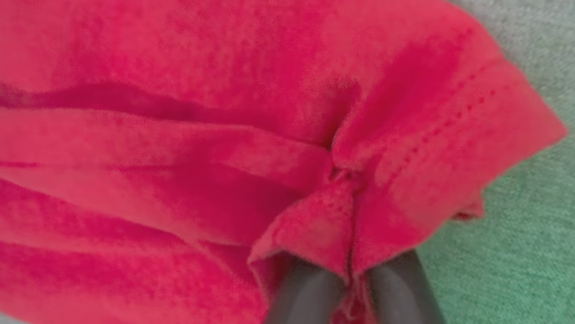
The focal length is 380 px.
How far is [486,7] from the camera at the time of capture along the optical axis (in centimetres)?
7.3

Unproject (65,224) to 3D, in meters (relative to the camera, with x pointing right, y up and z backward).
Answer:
(-0.061, -0.017, -0.118)

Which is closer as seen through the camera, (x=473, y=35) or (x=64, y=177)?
(x=473, y=35)

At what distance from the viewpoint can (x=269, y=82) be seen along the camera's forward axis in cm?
9.0

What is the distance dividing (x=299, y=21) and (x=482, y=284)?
2.97 inches

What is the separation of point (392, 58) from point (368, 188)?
0.029 metres

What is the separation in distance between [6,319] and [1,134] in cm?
7.2

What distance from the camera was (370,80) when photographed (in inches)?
3.17

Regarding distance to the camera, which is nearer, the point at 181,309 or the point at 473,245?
the point at 473,245

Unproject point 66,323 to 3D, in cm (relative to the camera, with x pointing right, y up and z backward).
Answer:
(-6.5, -4.8, -12.8)

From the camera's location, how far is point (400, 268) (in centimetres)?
7.1

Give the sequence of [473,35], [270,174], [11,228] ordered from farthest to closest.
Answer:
[11,228] → [270,174] → [473,35]

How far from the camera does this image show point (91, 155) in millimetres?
105

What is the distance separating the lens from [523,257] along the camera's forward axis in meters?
0.084

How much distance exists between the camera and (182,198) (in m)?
0.100

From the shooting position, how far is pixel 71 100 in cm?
11.0

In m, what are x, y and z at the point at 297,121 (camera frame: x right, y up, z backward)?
(0.002, 0.009, -0.090)

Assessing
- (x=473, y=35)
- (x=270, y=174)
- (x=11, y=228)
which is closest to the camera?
(x=473, y=35)

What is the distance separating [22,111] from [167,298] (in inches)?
2.46

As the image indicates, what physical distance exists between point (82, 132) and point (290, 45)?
0.189ft

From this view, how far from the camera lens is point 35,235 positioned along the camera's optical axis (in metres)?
0.121

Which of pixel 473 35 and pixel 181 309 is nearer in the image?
pixel 473 35

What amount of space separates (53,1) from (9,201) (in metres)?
0.059
